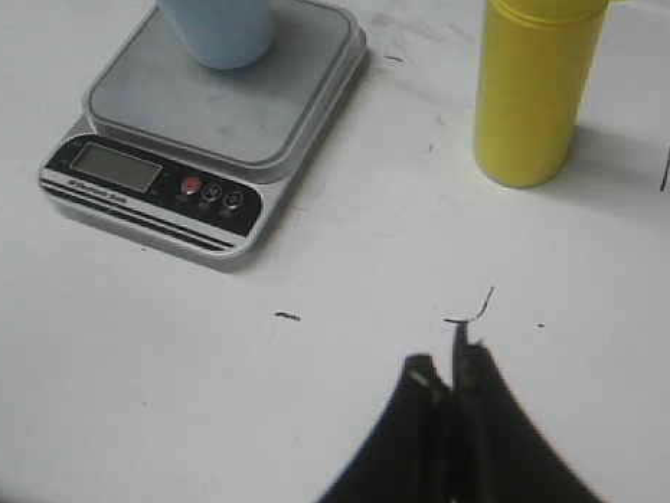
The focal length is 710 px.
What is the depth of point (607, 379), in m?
0.394
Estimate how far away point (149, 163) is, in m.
0.444
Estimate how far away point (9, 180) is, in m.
0.461
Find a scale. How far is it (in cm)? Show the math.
Pixel: (183, 156)
Endpoints: (113, 57), (301, 168)
Apparent span = sqrt((301 - 113)^2 + (168 - 57)^2) = 218 px
Physical span: about 14.8 cm
Depth = focal length * physical span / apparent span = 710 * 14.8 / 218 = 48.2 cm
